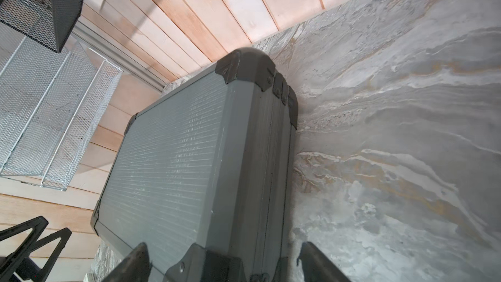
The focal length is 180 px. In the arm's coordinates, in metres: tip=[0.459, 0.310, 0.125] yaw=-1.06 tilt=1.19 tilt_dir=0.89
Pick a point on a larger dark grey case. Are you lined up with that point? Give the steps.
Larger dark grey case: pixel (196, 194)
Spot straight below the gripper: (313, 263)
Error right in the image ≈ -0.039 m
Error up in the image ≈ 0.040 m
Image right, in the arm's axes = (cos(yaw), sin(yaw)) = (cos(-1.06), sin(-1.06)) = (0.489, -0.872)
Image up, in the arm's axes = (-sin(yaw), cos(yaw)) = (0.872, 0.489)
Move = error right · image right + error up · image up = -0.039 · (0.489, -0.872) + 0.040 · (0.872, 0.489) = (0.016, 0.054) m
Target = tip + move = (0.459, 0.310) + (0.016, 0.054) = (0.475, 0.364) m
Length of the move = √(0.016² + 0.054²) = 0.056 m
Lined up (within 0.02 m)? 0.056 ≥ 0.02, so no
